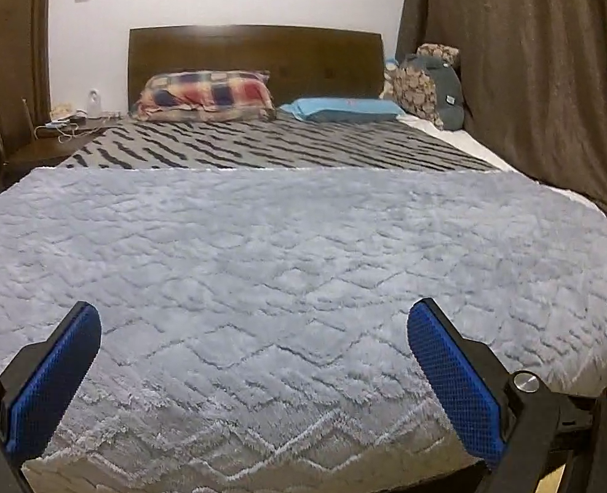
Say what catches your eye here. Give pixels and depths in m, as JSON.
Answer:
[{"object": "plaid pillow", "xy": [207, 95], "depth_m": 1.623}, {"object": "dark wooden headboard", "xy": [256, 53], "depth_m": 1.903}, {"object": "pale grey textured blanket", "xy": [230, 293], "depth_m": 0.468}, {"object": "striped throw", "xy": [273, 152], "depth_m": 1.184}, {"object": "bed", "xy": [256, 268], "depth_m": 0.528}, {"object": "blue pillow", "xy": [342, 108], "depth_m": 1.751}]

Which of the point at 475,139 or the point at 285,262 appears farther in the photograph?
the point at 475,139

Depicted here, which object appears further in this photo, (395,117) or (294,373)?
(395,117)

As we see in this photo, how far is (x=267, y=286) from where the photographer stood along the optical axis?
0.489 m

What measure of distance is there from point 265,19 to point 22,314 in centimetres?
205.5

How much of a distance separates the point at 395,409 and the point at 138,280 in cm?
35.0

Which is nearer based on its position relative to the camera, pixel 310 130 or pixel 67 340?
pixel 67 340

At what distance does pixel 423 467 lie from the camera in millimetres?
378

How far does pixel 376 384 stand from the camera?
0.358 metres

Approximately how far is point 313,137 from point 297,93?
2.533 ft

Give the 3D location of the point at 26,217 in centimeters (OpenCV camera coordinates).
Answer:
(-53.0, -4.1, 58.8)

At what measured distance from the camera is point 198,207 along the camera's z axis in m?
0.704

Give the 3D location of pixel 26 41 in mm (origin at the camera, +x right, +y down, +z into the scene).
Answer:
(-1521, -1105, 1456)

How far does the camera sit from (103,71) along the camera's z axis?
5.933 ft

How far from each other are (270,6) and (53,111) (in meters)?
1.447

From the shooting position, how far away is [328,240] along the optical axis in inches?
24.37

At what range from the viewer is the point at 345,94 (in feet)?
6.818

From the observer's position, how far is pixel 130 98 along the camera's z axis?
72.65 inches
